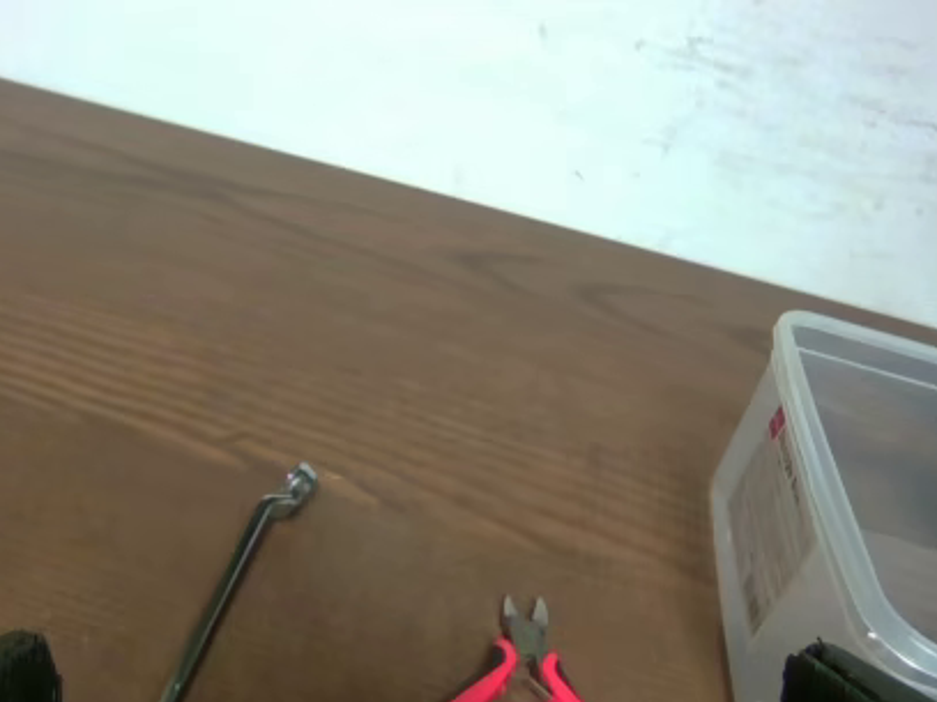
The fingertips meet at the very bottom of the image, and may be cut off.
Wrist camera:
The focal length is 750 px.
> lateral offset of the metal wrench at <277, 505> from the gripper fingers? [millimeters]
Something like 61 millimeters to the left.
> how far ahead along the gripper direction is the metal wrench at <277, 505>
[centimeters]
Around 19.4 centimeters forward.
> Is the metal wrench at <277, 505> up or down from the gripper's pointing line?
The gripper should go down.
